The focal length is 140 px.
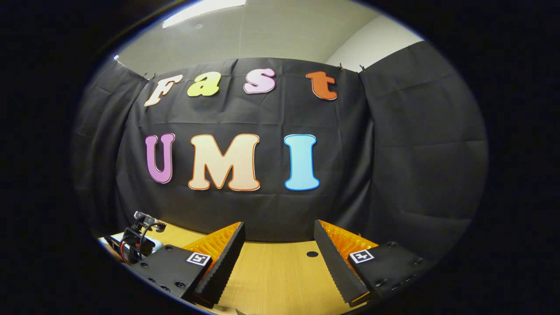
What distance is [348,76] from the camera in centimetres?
76.4

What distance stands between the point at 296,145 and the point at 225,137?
1.166 feet

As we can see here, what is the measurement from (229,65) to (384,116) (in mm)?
1056

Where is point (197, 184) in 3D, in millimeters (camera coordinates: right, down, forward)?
(-417, 134, 603)

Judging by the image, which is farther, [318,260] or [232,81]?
[232,81]

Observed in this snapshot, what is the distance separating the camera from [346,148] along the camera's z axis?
2.274ft

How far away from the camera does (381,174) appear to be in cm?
64.8

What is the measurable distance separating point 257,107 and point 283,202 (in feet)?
1.86

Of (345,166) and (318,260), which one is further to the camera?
(345,166)

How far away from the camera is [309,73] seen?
0.74 m

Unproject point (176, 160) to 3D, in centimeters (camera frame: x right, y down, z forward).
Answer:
(-54.8, 0.0, 58.7)

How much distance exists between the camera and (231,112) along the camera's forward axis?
2.182ft

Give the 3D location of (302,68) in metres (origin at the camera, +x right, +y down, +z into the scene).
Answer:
(0.151, -0.712, 0.739)

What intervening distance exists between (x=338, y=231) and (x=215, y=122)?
727 mm

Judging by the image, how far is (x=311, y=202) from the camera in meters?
0.66

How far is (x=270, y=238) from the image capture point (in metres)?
0.63

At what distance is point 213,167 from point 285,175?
35.8cm

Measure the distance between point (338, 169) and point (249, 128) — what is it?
516 millimetres

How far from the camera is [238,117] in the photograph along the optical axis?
0.67 m

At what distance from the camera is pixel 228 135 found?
2.131 feet

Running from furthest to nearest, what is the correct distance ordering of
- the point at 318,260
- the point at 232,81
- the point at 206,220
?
the point at 232,81, the point at 206,220, the point at 318,260

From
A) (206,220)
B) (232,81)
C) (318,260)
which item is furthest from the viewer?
(232,81)
